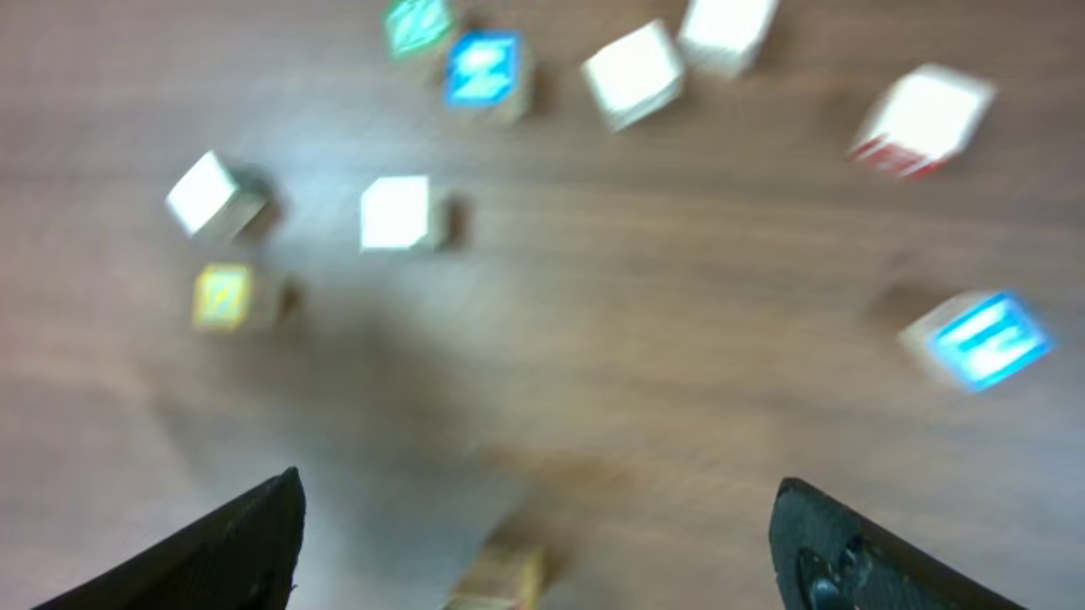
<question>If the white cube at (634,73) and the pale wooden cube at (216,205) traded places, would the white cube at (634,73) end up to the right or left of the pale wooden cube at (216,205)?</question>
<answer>left</answer>
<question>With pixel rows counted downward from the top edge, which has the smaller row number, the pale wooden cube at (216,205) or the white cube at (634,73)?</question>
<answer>the white cube</answer>
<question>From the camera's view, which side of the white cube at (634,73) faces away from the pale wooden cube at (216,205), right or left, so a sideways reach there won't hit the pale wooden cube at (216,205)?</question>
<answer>right</answer>
